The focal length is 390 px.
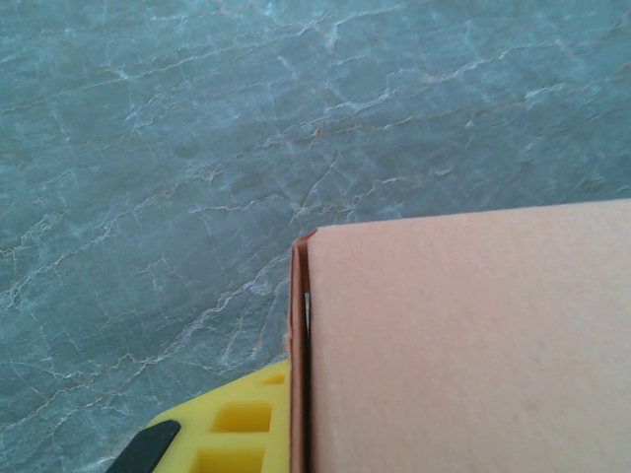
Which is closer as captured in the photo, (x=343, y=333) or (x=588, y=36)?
(x=343, y=333)

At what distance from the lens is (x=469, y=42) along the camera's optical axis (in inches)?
10.72

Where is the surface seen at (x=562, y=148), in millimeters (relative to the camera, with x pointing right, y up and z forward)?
(156, 55, 238)

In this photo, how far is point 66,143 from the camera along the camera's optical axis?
8.53 inches

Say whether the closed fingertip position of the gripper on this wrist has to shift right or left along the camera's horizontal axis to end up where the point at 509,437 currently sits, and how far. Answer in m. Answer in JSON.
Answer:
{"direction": "right", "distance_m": 0.020}

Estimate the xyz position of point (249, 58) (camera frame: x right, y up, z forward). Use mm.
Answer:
(-40, 117, 252)

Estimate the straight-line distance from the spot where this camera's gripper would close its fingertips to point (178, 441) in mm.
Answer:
41

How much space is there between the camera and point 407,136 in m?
0.234

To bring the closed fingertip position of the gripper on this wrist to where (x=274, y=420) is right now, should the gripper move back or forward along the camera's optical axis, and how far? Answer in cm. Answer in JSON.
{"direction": "back", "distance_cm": 2.7}

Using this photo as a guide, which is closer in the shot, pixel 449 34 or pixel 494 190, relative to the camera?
pixel 494 190

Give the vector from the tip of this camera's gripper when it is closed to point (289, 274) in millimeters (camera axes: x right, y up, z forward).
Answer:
(-12, 16, 100)

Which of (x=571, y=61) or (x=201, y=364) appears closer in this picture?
(x=201, y=364)

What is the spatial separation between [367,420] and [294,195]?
17.5 centimetres

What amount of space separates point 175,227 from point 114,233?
0.030m

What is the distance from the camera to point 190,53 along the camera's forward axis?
25.1 centimetres

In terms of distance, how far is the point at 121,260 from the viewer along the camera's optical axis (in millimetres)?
191

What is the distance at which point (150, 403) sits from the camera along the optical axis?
6.52 inches

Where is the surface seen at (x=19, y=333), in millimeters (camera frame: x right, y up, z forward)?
(-132, -44, 174)

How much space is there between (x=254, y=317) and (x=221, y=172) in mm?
83

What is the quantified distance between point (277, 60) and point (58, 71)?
0.446 feet

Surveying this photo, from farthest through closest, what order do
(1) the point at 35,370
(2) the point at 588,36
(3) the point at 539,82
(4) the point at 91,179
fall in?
(2) the point at 588,36, (3) the point at 539,82, (4) the point at 91,179, (1) the point at 35,370

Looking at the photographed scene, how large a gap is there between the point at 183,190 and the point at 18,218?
0.084 metres

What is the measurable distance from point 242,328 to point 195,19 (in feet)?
0.705

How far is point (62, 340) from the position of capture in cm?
17.4

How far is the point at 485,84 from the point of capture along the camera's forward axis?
256 mm

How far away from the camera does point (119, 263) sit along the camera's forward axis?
0.190 metres

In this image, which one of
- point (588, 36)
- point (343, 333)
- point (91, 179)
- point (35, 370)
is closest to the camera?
point (343, 333)
